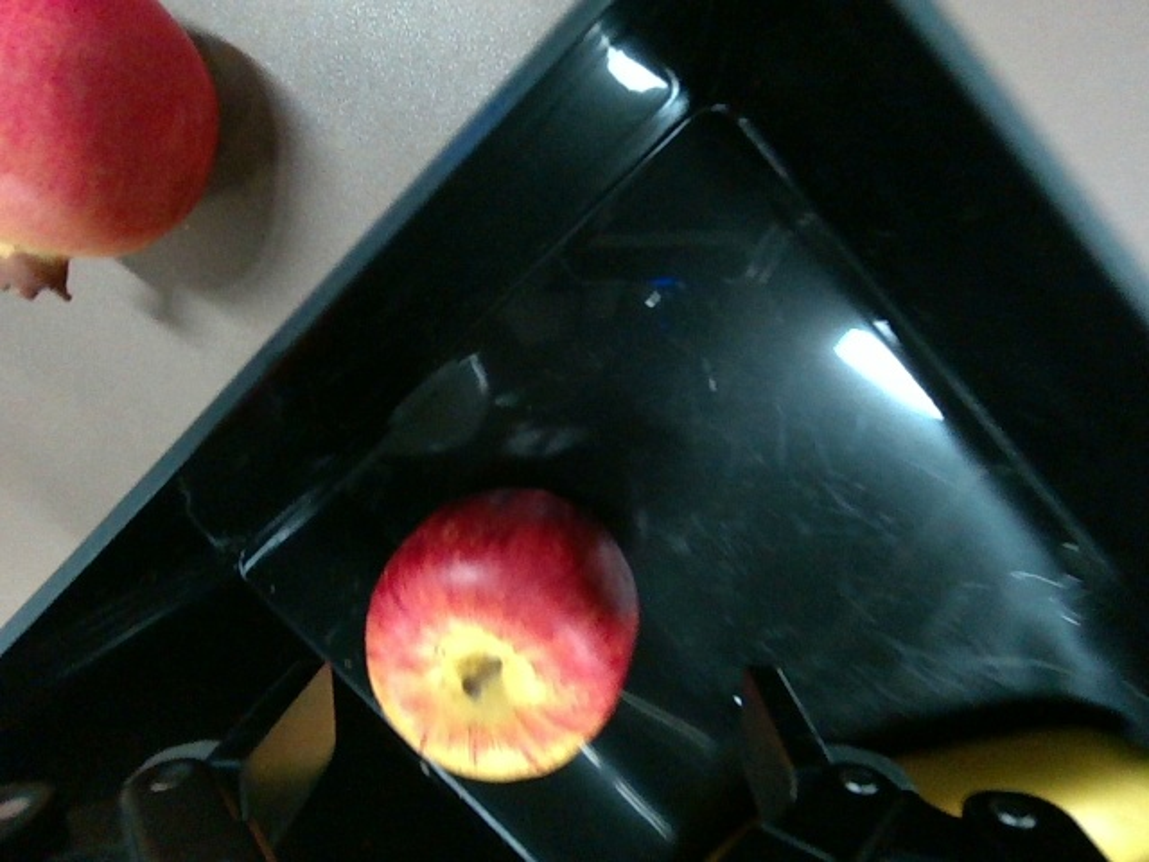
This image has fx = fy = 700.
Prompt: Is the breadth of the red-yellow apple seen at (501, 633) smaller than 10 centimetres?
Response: yes

